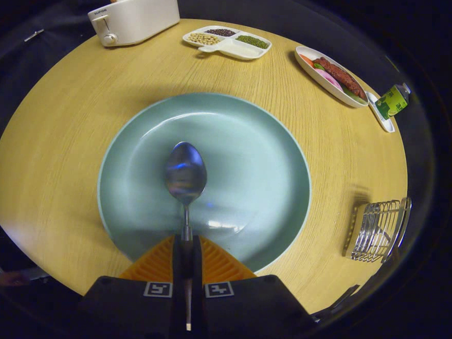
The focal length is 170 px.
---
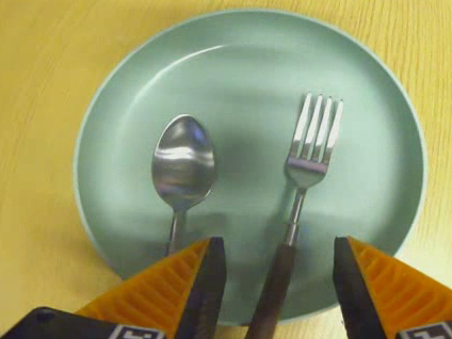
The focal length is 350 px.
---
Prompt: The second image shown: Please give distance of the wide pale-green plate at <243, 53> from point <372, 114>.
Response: about 9.4 cm

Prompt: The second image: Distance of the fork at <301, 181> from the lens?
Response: about 19.0 cm

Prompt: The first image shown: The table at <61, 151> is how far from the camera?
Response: about 13.6 cm

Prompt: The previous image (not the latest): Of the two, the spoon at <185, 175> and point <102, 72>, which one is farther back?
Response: point <102, 72>

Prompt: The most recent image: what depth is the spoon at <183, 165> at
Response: about 20.1 cm

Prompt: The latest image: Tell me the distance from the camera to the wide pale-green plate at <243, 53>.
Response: about 21.4 cm

